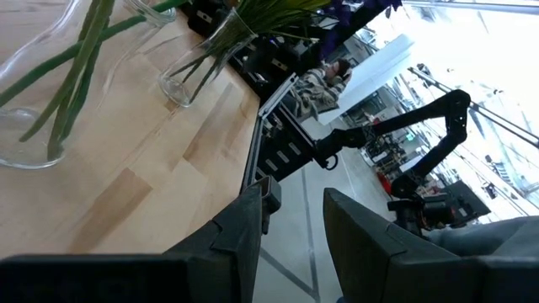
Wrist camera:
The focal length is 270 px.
Prompt: how far ahead of the gripper tips is the vase at pixel (30, 151) along its axis
Give it in m.
Response: 0.075 metres.

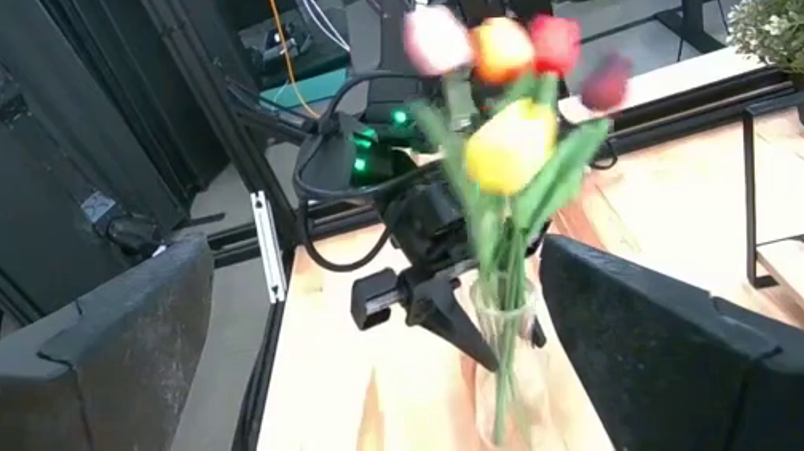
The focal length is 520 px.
Prompt: how far ahead of the gripper tips is the vase at pixel (524, 426) along its axis
Give it in m.
Response: 0.226 metres.

